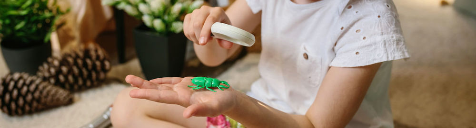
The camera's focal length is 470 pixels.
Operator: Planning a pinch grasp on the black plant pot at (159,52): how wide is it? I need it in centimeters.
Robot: 12.3 centimeters
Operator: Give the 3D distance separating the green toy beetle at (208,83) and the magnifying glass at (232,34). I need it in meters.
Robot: 0.062 meters
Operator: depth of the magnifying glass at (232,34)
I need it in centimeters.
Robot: 52.6 centimeters
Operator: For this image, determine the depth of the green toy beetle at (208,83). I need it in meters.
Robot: 0.527 meters
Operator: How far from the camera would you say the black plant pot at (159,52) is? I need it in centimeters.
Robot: 102.0 centimeters
